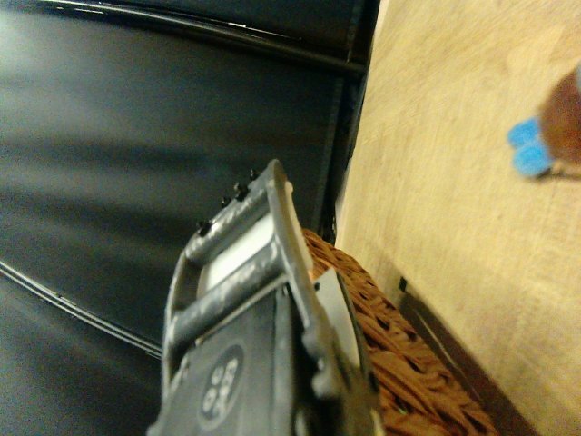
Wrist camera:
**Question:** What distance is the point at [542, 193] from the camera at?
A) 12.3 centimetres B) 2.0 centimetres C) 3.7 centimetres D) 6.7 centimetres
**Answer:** A

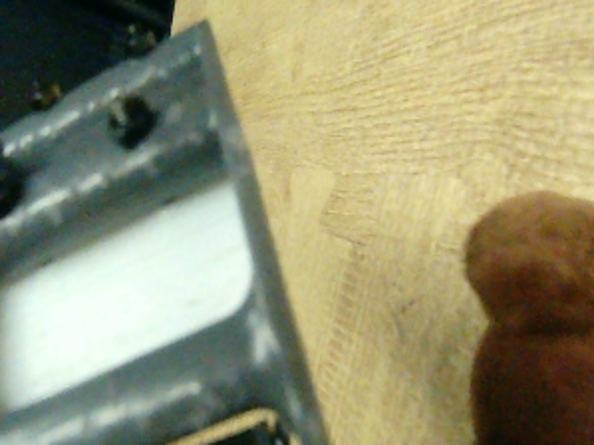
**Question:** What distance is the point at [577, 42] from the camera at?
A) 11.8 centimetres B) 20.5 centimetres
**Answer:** A

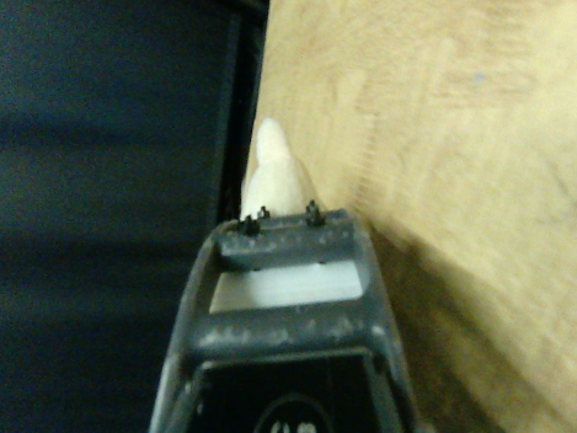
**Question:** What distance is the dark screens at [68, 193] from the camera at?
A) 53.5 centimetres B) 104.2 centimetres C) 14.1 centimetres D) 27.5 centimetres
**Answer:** A

